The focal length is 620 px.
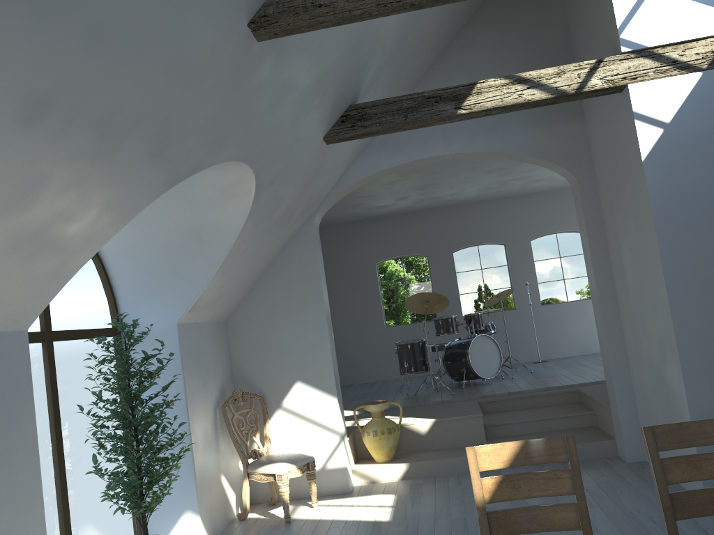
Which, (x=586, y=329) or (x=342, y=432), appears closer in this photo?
(x=342, y=432)

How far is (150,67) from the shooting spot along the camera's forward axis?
102 inches

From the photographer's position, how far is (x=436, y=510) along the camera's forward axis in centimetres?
505

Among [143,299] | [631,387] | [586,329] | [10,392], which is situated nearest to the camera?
[10,392]

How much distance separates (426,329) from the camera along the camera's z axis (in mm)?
11070

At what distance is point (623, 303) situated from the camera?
18.4 ft

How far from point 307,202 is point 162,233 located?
56.9 inches

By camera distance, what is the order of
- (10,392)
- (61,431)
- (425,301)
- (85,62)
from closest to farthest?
(85,62)
(10,392)
(61,431)
(425,301)

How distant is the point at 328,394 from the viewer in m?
6.04

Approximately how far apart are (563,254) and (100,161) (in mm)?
9497

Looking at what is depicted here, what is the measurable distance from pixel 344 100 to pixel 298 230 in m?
1.75

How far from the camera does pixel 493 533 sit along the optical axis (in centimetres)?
261

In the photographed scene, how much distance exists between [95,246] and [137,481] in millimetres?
1845

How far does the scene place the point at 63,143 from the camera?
8.12 ft

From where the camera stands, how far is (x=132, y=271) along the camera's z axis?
5.03 m

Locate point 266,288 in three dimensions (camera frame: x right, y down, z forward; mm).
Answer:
(-912, 213, 6196)

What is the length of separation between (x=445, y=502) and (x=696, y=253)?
2.81 meters

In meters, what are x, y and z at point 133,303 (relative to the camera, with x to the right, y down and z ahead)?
(-1.85, 0.30, 5.11)

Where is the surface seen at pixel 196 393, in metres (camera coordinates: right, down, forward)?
(-1.35, 1.07, 5.23)

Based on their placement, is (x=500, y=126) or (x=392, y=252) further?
(x=392, y=252)

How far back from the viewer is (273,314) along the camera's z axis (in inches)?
243

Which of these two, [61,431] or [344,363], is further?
[344,363]

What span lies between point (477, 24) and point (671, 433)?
15.3 feet
